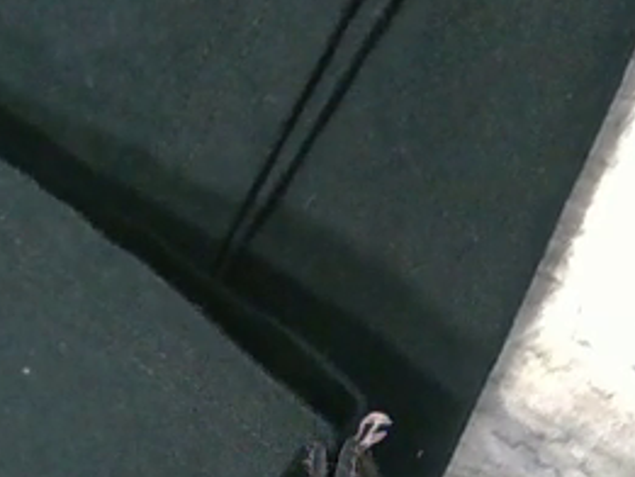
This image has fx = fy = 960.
The point at x=602, y=366 or the point at x=212, y=234: which one is farther away from the camera? Answer: That's the point at x=212, y=234.
How much distance separates the camera from the point at x=512, y=397 in centimeters? Answer: Approximately 17.0 centimeters.
I want to know how far the point at x=351, y=81 is from the camera. [centimeters] Answer: It's 17.2 centimeters away.
What's the range from the camera to the point at x=405, y=393 in centimeters? Answer: I'd estimate 18.1 centimeters.
What is the distance between the camera and the point at x=271, y=283 in centimeters? Answer: The camera is 19.2 centimeters from the point at x=271, y=283.
Report the depth value at the point at x=332, y=385. [centimeters] Answer: Around 17.9 centimeters.
Compute the norm of the vector from the point at x=512, y=397 to the point at x=271, y=283. [centimeters] Answer: 5.3 centimeters or so.
